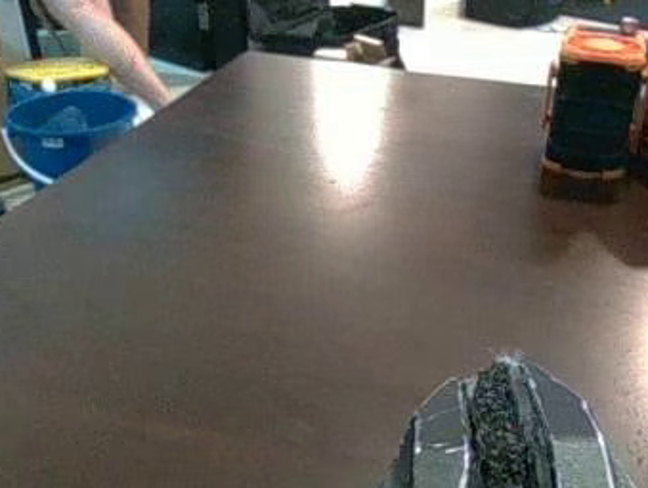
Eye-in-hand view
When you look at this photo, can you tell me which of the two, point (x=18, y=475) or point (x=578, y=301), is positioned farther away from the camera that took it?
point (x=578, y=301)
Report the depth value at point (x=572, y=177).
approx. 550 millimetres
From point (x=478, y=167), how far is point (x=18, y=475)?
approx. 372 millimetres
